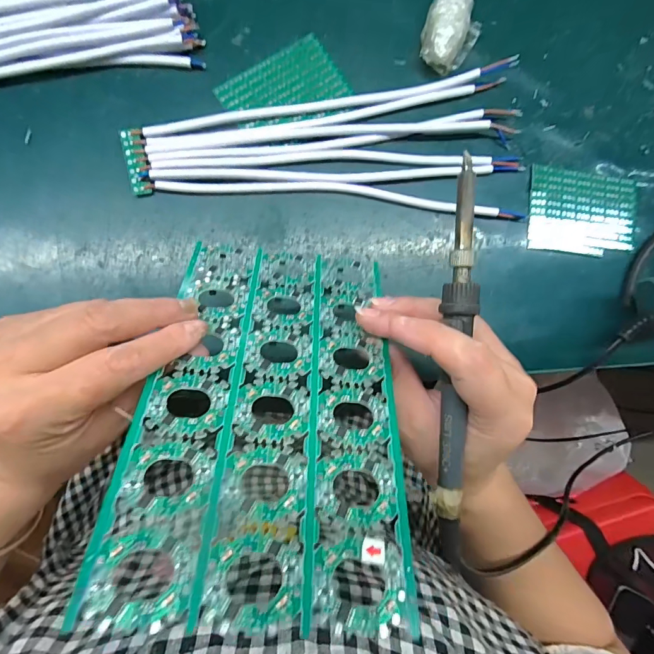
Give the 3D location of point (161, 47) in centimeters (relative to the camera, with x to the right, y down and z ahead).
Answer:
(-12.4, -21.0, 29.4)

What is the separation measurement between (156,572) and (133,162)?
266mm

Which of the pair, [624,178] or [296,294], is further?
[624,178]

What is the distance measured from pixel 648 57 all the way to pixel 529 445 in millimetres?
547

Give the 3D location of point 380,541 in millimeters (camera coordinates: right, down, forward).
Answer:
(22, 86, 156)

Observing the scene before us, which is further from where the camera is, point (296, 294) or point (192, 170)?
point (192, 170)

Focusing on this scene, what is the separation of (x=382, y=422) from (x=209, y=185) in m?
0.219

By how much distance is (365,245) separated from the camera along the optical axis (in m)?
0.304

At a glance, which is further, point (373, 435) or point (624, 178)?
point (624, 178)

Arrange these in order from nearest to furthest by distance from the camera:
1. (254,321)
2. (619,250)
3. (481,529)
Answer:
(254,321), (481,529), (619,250)

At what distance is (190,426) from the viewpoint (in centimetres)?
17.5

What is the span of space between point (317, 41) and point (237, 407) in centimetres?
29.7

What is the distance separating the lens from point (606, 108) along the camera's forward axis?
0.338m

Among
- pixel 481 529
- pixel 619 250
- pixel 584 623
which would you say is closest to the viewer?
pixel 481 529

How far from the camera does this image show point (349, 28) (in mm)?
317

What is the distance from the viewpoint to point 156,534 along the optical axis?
14.7 centimetres

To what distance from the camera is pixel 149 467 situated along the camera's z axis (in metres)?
0.161

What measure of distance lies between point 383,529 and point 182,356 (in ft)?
0.402

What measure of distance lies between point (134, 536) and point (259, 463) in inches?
2.04

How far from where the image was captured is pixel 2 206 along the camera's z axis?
0.274 meters

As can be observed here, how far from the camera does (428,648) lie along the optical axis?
0.509ft

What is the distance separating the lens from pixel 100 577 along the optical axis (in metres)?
0.137

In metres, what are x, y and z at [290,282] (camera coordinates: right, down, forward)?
(-0.023, -0.028, 0.244)
